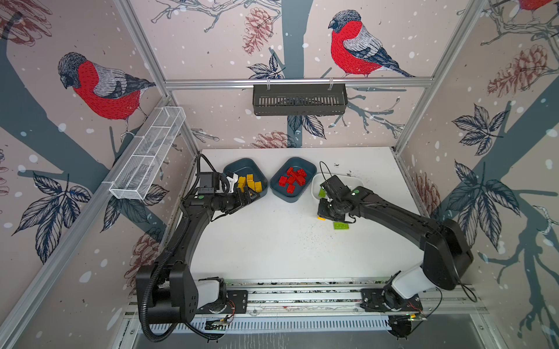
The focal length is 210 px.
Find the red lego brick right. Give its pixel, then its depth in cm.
(300, 179), 107.8 cm
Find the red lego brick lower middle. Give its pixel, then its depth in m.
(300, 172), 1.112 m
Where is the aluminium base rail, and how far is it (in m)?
(334, 302), 0.754 m
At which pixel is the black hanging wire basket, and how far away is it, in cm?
(268, 99), 97.4 cm
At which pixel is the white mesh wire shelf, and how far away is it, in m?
(148, 151), 0.810 m
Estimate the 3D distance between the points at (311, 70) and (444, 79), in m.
0.58
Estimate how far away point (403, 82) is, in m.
0.95
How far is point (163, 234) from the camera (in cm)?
96.4
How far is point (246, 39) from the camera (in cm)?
85.9
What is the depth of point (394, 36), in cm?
85.8
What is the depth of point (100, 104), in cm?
66.5
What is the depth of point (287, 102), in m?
1.09
